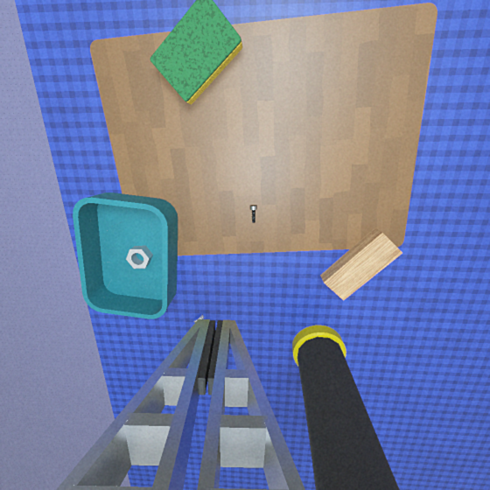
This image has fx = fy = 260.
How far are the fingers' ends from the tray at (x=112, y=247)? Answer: Estimated at 38 cm.
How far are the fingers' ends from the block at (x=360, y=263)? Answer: Estimated at 33 cm.
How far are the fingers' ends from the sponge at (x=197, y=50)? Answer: Estimated at 33 cm.
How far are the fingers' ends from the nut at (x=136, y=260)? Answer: Estimated at 35 cm.
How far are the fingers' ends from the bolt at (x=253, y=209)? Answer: Estimated at 28 cm.
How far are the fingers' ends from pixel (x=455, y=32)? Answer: Estimated at 43 cm.
